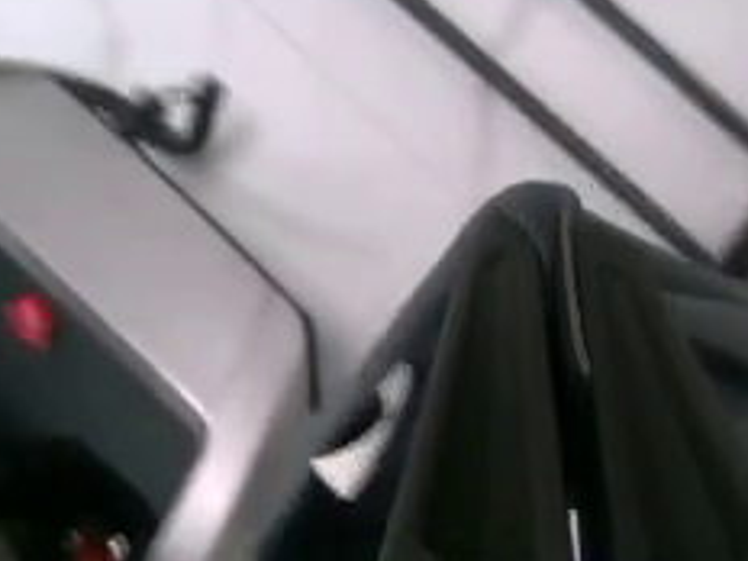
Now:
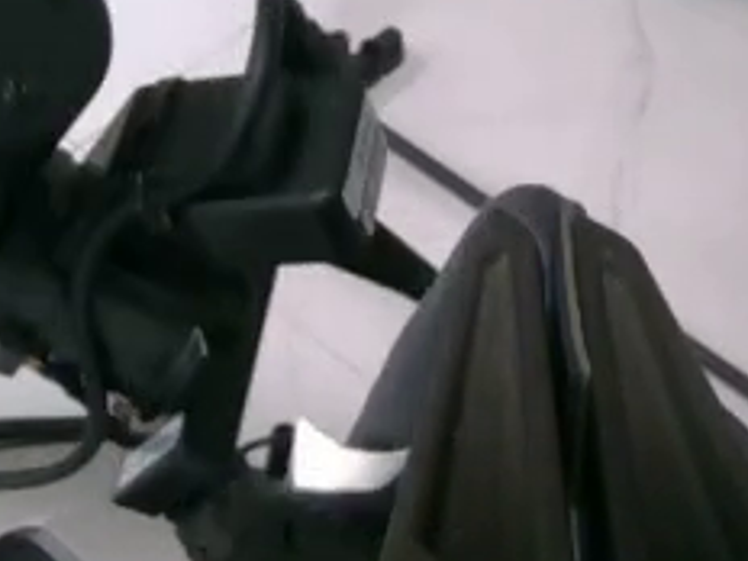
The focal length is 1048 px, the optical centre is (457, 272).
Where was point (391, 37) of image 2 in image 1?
out of view
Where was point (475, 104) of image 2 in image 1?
out of view
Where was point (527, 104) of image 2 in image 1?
out of view
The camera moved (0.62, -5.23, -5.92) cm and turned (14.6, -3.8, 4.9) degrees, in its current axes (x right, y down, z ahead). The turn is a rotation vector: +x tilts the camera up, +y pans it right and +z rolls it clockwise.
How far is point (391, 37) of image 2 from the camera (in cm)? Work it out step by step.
Match in image 1: out of view, so can't triangulate
Depth by eye ~ 129.9 cm
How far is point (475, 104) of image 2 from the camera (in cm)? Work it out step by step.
Match in image 1: out of view, so can't triangulate
Depth by eye ~ 130.2 cm
